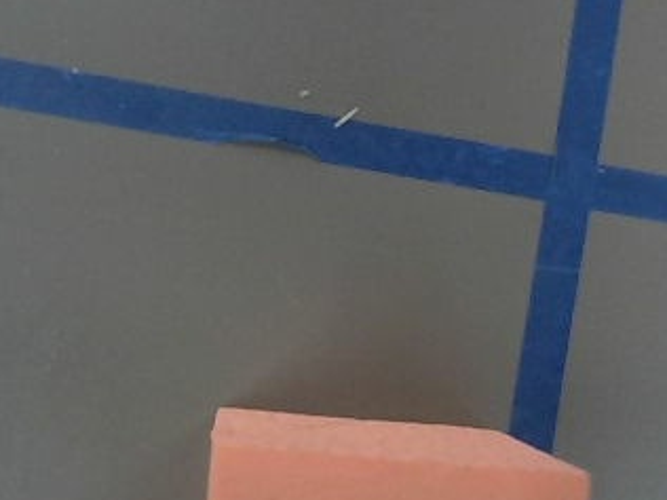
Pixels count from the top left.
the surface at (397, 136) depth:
8 inches
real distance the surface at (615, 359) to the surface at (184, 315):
4 inches
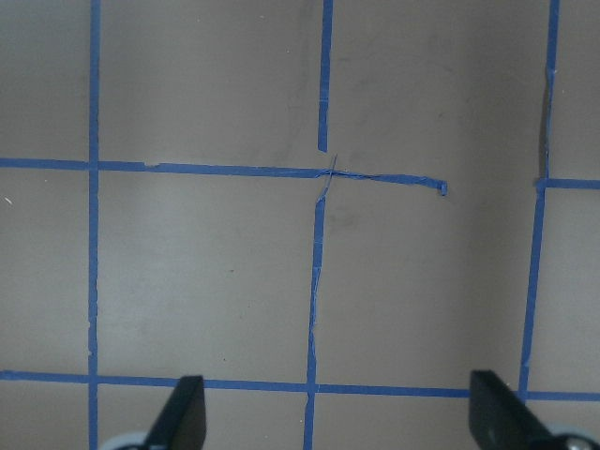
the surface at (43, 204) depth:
18 inches
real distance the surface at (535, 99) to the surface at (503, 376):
12 inches
